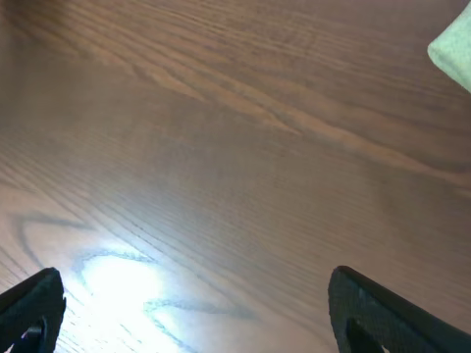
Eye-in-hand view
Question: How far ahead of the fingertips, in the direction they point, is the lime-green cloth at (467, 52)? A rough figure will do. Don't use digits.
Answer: two hundred twenty-two millimetres

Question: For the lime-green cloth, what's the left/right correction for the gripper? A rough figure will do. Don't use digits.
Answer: two hundred thirty-seven millimetres to the right

